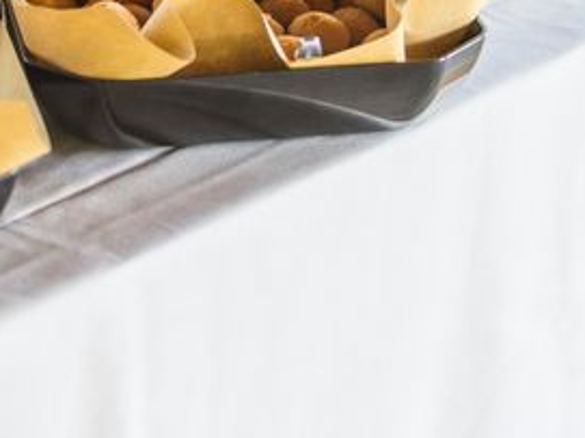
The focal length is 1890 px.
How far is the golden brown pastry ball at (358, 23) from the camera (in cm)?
113.1
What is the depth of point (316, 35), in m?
1.11
